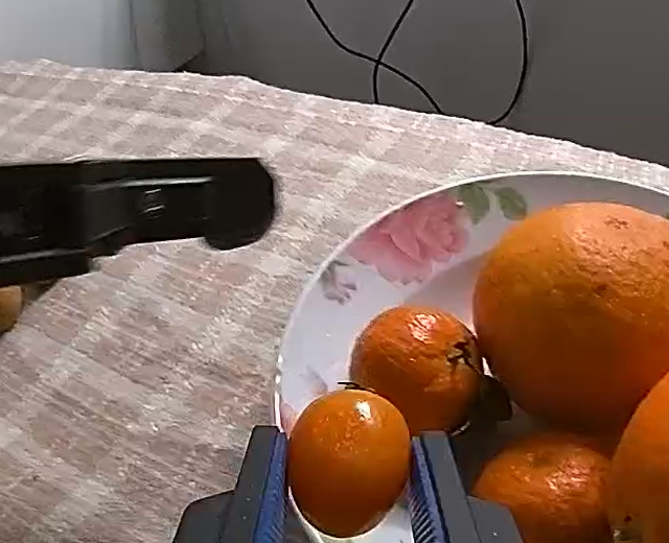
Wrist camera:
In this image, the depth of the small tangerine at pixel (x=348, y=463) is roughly 11.2 centimeters.
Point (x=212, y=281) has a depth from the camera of 25.7 centimeters.
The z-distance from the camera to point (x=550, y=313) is 15.0 centimeters.
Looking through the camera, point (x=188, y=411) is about 21.1 centimeters away.
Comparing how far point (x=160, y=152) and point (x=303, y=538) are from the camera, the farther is point (x=160, y=152).
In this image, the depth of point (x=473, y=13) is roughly 55.3 centimeters.
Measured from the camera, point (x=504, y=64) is 58.3 centimeters away.
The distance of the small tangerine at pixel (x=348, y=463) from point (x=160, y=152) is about 25.9 centimeters.
